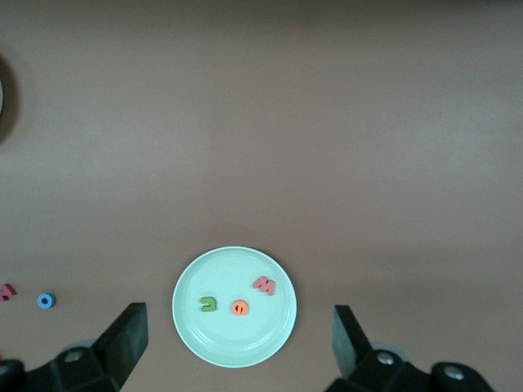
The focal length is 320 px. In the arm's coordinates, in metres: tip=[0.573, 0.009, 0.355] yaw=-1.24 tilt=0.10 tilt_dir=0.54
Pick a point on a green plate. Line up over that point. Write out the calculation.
Green plate: pixel (230, 339)
Spot straight below the gripper: (259, 230)
Error right in the image ≈ -0.052 m
Error up in the image ≈ -0.180 m
Image right, in the arm's axes = (cos(yaw), sin(yaw)) = (cos(-1.24), sin(-1.24)) = (0.325, -0.946)
Image up, in the arm's axes = (-sin(yaw), cos(yaw)) = (0.946, 0.325)
Move = error right · image right + error up · image up = -0.052 · (0.325, -0.946) + (-0.180) · (0.946, 0.325) = (-0.187, -0.009) m
Goal = tip + move = (0.573, 0.009) + (-0.187, -0.009) = (0.386, 0.000) m
Distance to move = √((-0.187)² + (-0.009)²) = 0.187 m
Lined up already (within 0.02 m)? 0.187 ≥ 0.02, so no
